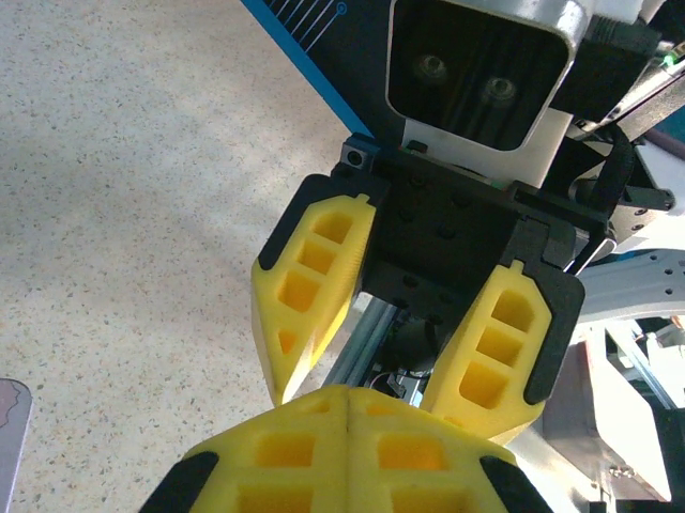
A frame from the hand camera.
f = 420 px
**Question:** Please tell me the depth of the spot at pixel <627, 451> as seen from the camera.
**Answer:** 67.2 cm

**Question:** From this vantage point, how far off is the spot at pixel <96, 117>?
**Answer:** 40.5 cm

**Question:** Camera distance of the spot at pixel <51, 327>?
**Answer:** 31.2 cm

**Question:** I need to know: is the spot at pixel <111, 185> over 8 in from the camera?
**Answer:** yes

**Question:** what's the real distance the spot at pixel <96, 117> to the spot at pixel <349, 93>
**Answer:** 43.2 cm

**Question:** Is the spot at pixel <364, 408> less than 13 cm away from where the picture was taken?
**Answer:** yes

